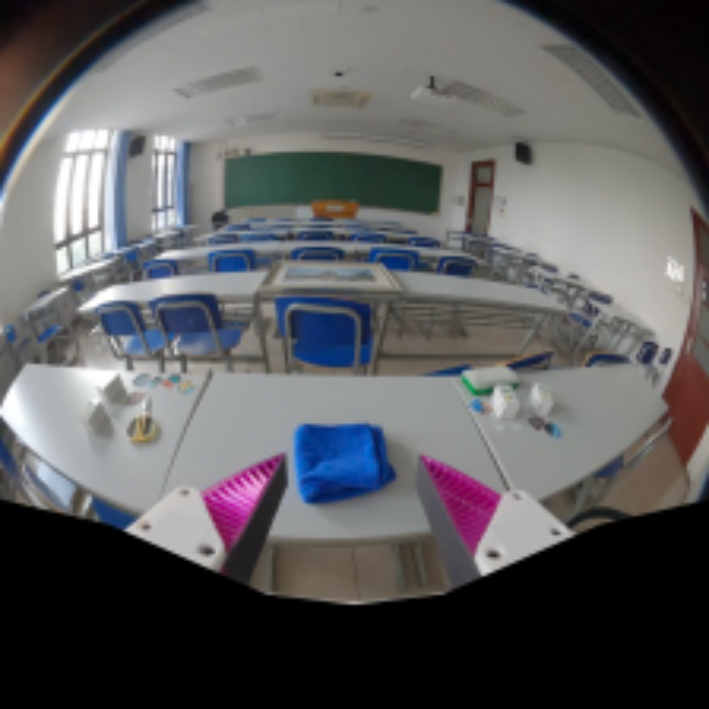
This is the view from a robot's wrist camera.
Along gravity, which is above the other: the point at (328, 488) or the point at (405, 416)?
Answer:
The point at (328, 488)
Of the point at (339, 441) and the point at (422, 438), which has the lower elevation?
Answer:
The point at (422, 438)
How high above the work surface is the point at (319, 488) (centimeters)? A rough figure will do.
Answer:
Roughly 3 centimetres
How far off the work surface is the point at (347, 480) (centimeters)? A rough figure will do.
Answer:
Roughly 4 centimetres
